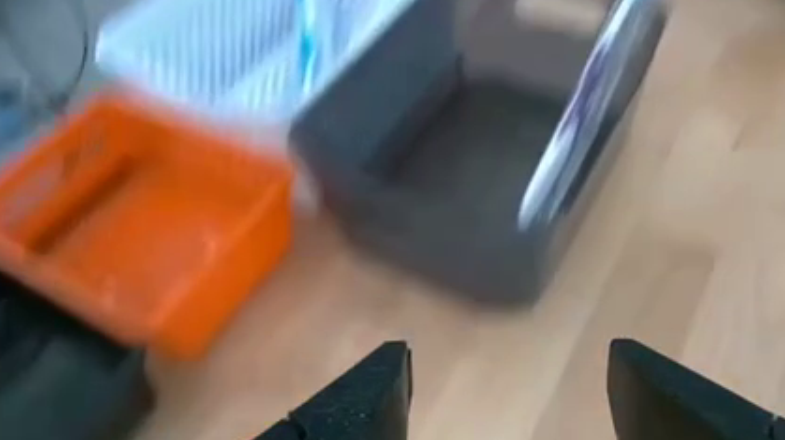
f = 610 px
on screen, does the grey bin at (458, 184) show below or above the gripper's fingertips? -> In the image, the grey bin at (458, 184) is above the gripper's fingertips.
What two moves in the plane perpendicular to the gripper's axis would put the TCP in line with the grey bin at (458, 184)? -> The gripper should go 6 mm left and 31 mm down.
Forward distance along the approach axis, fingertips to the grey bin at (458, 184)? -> Still 267 mm.
